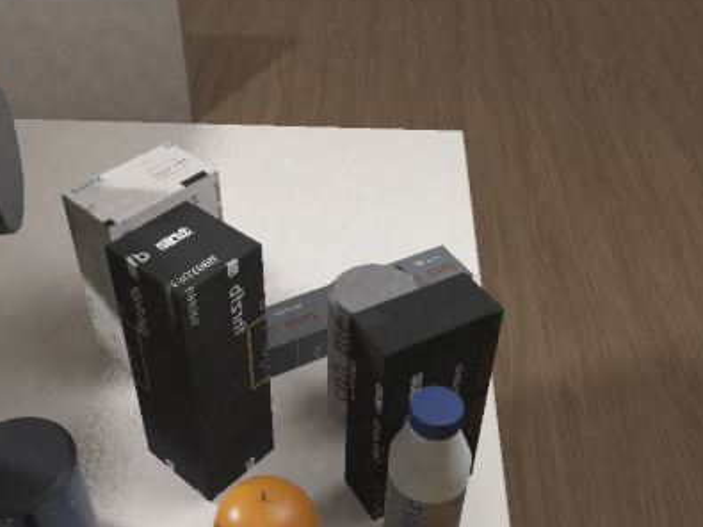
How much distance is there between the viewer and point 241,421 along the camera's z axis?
22.58 inches

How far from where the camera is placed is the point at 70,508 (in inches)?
19.05

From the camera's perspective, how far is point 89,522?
20.21 inches

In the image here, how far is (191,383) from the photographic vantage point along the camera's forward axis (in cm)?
51.1

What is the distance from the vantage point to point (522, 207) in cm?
229.1

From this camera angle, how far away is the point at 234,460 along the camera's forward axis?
1.932 ft

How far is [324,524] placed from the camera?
0.579 meters

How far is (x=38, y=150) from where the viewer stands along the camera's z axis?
954 mm

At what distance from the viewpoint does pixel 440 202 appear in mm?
887
